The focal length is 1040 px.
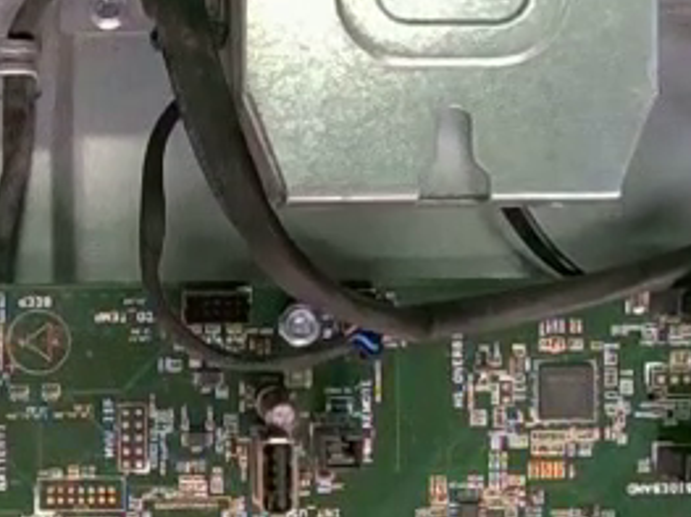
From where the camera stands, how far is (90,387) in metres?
0.196

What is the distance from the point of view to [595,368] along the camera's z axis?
0.212 m

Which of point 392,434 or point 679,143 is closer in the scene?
point 392,434

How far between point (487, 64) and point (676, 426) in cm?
11.6

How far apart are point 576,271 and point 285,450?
69 millimetres

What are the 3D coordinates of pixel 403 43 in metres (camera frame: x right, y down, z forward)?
(0.006, -0.025, 0.123)

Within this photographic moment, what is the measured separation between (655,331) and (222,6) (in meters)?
0.119

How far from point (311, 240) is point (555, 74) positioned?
0.319ft

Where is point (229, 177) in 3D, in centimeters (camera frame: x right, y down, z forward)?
(-1.5, -1.0, 13.0)

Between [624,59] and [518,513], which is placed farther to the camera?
[518,513]

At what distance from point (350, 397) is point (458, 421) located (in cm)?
2.2

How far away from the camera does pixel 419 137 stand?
4.87 inches

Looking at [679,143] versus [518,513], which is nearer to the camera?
[518,513]

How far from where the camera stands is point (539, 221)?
224mm

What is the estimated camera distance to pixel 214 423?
200 mm

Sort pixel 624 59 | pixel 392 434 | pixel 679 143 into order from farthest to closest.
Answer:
pixel 679 143 → pixel 392 434 → pixel 624 59

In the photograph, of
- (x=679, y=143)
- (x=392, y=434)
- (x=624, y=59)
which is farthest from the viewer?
(x=679, y=143)

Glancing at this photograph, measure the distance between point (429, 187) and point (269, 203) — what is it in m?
0.022

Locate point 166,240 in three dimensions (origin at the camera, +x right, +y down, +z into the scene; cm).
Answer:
(-3.7, -0.4, 21.2)

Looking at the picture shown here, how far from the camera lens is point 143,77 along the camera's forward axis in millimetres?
212

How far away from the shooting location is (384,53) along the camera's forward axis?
0.123m

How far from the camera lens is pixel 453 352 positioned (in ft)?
0.683

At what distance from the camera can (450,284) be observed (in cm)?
20.9
